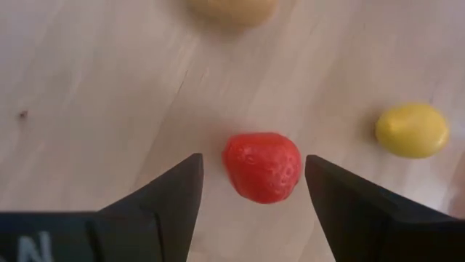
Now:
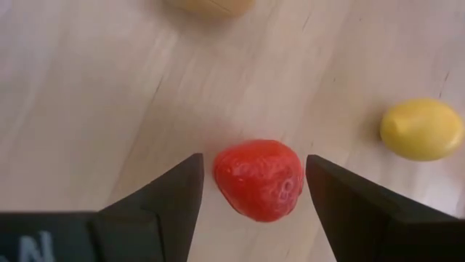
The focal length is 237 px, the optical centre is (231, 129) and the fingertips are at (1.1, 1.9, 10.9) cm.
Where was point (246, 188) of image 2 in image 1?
[252, 171]
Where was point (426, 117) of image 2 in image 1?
[416, 120]
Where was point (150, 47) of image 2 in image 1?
[176, 49]
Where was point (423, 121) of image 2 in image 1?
[413, 124]
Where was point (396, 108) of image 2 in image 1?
[391, 112]
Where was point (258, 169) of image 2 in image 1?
[263, 156]
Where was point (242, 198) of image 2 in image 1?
[247, 180]
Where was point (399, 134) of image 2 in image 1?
[392, 134]
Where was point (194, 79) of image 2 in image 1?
[212, 79]
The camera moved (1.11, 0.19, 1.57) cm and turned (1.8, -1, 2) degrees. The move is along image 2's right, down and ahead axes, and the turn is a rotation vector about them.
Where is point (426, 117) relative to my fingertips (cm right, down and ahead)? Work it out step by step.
In image 1: (416, 120)
Lens distortion: small
With the camera's turn undone = (416, 120) rotated by (-1.8, 1, -2) degrees = (422, 121)
Parallax in x = 422 − 426 = -4 px, too small to triangulate
Depth by eye ≈ 14.6 cm
Right of the camera = (x − centre x) × depth ÷ focal length = (426 − 231) × 14.6 ÷ 237 = 12.0 cm
Down from the camera = (y − centre y) × depth ÷ focal length = (117 − 129) × 14.6 ÷ 237 = -0.7 cm
From the fingertips = (right, down, depth) − fingertips = (12.0, -0.7, 14.6) − (1.1, 1.9, 10.9) = (10.9, -2.6, 3.7) cm
Between the fingers? no
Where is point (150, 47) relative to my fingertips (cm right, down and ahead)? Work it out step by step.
In image 1: (176, 49)
Lens distortion: small
With the camera's turn undone = (176, 49) rotated by (-1.8, 1, -2) degrees = (178, 59)
Parallax in x = 178 − 150 = 28 px
Pixels from centre = 178 − 231 = -53 px
Depth = (focal length × move right − pixels from centre × move ahead) ÷ parallax = (237 × 1.11 − (-53) × 1.57) ÷ 28 = (263.07 − (-83.21)) ÷ 28 = 346.28 ÷ 28 = 12.4 cm
Right of the camera = (x − centre x) × depth ÷ focal length = (150 − 231) × 12.4 ÷ 237 = -4.2 cm
Down from the camera = (y − centre y) × depth ÷ focal length = (47 − 129) × 12.4 ÷ 237 = -4.3 cm
From the fingertips = (right, down, depth) − fingertips = (-4.2, -4.3, 12.4) − (1.1, 1.9, 10.9) = (-5.3, -6.2, 1.5) cm
Between the fingers? no
